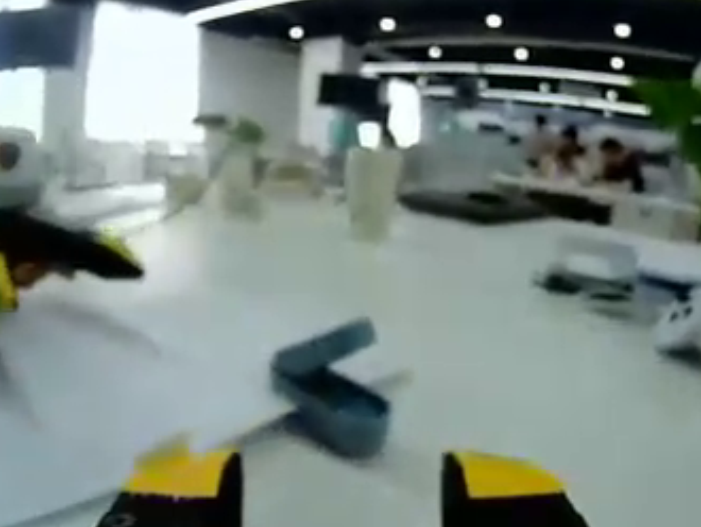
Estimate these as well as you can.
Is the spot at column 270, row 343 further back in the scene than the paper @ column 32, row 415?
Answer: Yes.
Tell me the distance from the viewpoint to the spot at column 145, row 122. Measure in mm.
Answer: 4729
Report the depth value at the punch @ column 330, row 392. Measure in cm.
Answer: 20.8
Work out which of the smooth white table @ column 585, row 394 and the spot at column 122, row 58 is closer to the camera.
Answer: smooth white table @ column 585, row 394
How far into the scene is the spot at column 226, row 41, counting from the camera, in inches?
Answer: 215.2
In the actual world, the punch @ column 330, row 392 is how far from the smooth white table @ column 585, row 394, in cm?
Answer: 15.9
